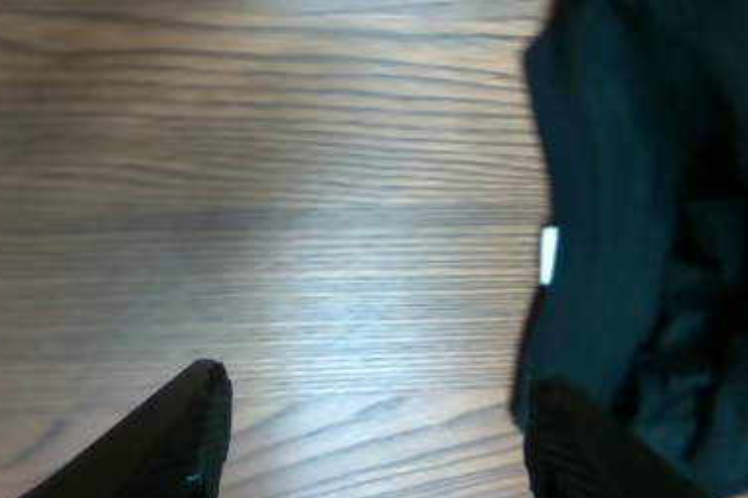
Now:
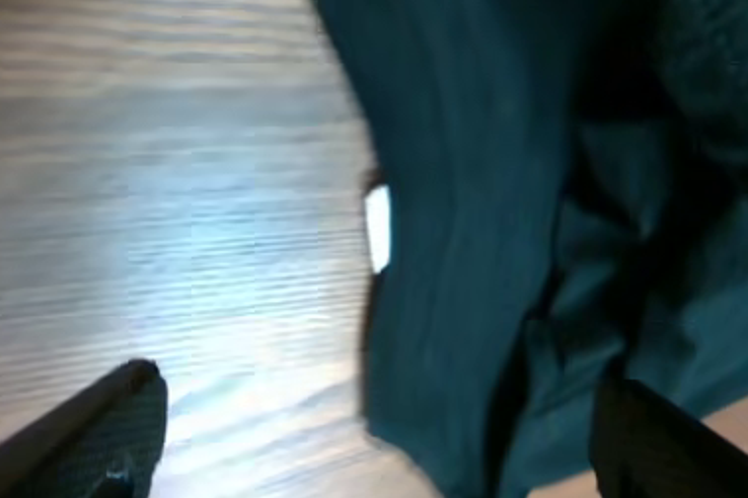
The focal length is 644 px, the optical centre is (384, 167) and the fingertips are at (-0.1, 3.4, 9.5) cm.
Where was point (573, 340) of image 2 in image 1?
[674, 368]
